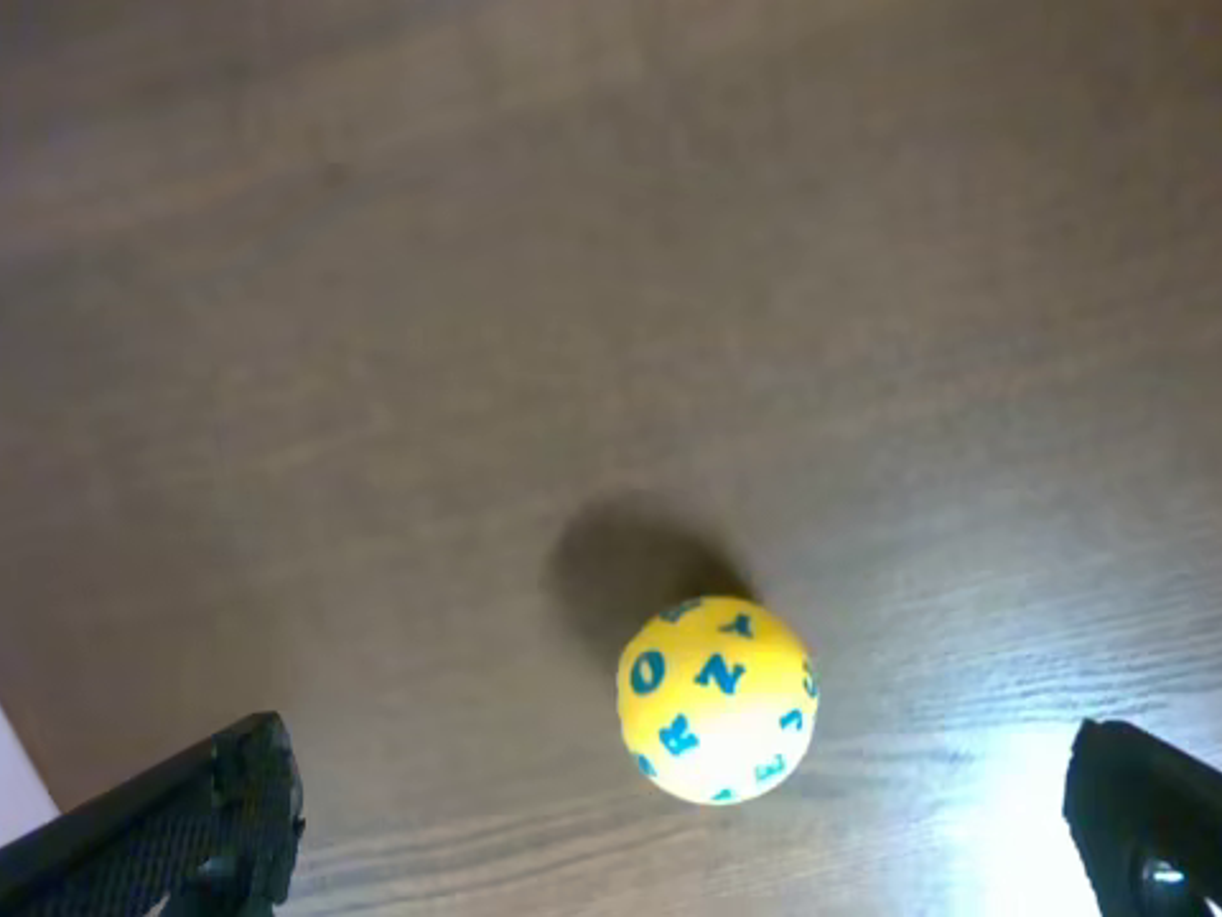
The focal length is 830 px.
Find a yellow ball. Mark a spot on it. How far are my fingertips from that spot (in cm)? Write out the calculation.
Where the fingertips would meet: at (691, 759), depth ≈ 9.5 cm
Yellow ball: at (719, 686), depth ≈ 24.5 cm
Ahead = object depth − fingertip depth = 24.5 − 9.5 = 15.0 cm
Right of the fingertips ≈ 0.8 cm
Down from the fingertips ≈ 3.4 cm
Distance = √(ahead² + right² + down²) = √(15.0² + 0.8² + 3.4²) = 15.4 cm
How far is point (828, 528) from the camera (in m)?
0.304
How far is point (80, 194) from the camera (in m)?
0.288
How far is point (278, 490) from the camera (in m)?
0.299
